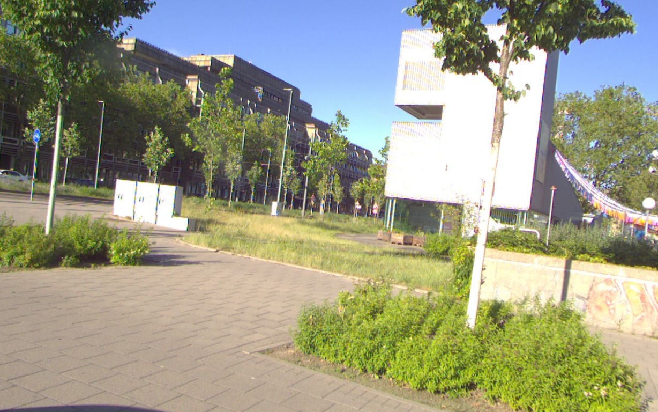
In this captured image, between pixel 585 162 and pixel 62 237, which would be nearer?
pixel 62 237

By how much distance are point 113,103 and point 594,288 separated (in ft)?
234

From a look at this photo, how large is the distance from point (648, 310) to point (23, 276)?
8763 millimetres

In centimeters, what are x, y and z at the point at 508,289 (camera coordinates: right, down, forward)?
(297, 133, 869)

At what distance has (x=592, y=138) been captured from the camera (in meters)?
65.1

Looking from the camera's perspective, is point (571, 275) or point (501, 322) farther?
point (571, 275)

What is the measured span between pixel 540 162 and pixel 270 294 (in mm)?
28789

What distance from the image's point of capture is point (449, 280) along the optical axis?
1096 centimetres

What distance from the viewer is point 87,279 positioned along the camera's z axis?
723 centimetres

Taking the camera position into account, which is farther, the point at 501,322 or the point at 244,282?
the point at 244,282

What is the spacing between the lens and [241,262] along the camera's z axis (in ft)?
35.0

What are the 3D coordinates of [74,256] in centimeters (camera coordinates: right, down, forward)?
(-395, 76, 824)

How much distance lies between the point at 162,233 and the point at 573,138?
7709cm

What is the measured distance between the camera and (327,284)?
8.99 m

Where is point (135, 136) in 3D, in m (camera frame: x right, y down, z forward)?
(-25.42, -8.72, 70.11)

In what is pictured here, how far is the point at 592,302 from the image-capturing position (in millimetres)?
8053

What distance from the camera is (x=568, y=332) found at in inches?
188

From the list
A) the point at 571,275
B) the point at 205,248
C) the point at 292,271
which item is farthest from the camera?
the point at 205,248

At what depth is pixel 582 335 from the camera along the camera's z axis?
5.03 m

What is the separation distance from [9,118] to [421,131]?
57.1 meters

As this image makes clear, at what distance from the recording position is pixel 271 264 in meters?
10.9

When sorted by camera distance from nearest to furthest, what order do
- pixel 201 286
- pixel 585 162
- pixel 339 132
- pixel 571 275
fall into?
pixel 201 286
pixel 571 275
pixel 339 132
pixel 585 162

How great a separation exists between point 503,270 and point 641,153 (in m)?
64.3
